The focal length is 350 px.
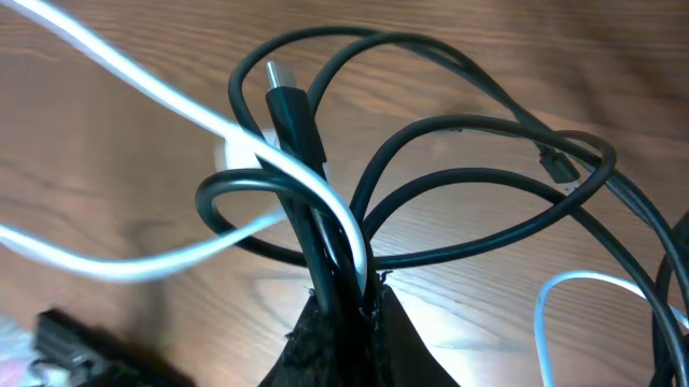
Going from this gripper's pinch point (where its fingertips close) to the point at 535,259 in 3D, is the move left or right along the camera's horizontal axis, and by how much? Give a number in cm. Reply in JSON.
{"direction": "right", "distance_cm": 16.9}

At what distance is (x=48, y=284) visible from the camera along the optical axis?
0.556 metres

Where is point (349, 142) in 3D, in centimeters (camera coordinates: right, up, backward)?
(0.8, 5.1, -36.3)

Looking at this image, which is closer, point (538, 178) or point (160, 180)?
point (538, 178)

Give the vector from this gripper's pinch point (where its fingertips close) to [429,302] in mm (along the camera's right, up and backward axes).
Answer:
(85, -72, -241)

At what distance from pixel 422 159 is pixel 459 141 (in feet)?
0.122

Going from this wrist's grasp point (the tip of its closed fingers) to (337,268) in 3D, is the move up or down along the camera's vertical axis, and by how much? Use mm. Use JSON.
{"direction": "up", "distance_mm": 17}

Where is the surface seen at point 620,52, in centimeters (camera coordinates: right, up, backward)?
(22.4, 11.2, -27.7)

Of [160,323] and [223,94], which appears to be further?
[160,323]

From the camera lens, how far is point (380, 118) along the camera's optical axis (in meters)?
0.351

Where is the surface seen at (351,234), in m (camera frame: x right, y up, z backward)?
(0.002, -0.010, -0.078)

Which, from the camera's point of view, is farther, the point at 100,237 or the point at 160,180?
the point at 100,237

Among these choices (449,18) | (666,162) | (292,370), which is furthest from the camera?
(449,18)

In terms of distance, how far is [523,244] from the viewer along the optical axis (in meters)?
0.305

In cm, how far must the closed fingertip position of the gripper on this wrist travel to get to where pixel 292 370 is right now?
3.5

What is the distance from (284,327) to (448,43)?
1.126ft

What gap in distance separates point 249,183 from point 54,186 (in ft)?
2.085

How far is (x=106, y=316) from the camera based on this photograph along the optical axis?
1.662ft

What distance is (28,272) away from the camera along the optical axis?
0.575 m

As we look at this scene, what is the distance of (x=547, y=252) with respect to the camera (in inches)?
11.72

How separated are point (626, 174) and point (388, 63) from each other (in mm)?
225

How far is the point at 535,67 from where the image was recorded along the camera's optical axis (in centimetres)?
29.9

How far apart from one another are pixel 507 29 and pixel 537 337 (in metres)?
0.271

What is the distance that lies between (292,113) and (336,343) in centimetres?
5.4

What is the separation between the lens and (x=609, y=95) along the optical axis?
0.280 metres

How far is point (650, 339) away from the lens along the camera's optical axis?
0.272m

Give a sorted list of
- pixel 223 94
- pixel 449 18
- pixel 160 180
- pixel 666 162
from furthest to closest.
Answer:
pixel 160 180 > pixel 223 94 > pixel 449 18 > pixel 666 162
